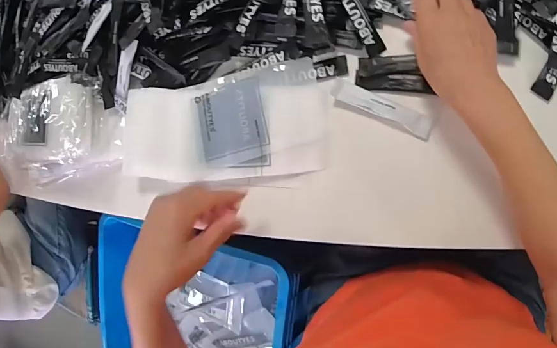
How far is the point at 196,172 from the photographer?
20.33 inches

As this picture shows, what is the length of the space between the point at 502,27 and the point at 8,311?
1.12 meters

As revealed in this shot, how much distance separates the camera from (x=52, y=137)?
0.53m

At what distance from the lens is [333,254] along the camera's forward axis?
1.948 feet

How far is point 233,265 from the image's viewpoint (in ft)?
2.50

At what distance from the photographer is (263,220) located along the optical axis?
495mm

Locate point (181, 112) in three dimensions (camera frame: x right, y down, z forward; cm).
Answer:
(-13.4, -8.3, 52.7)

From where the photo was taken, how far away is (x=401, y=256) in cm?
52.8

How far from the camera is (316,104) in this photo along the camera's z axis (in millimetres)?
453

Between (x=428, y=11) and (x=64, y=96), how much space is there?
1.675ft

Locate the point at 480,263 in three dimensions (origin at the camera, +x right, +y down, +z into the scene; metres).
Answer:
(0.274, 0.130, 0.485)

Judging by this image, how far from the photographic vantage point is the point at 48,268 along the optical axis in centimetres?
85.3

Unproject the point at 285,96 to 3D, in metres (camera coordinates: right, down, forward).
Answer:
(0.008, -0.092, 0.462)

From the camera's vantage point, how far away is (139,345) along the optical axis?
0.37m

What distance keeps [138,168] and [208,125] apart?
12.3cm
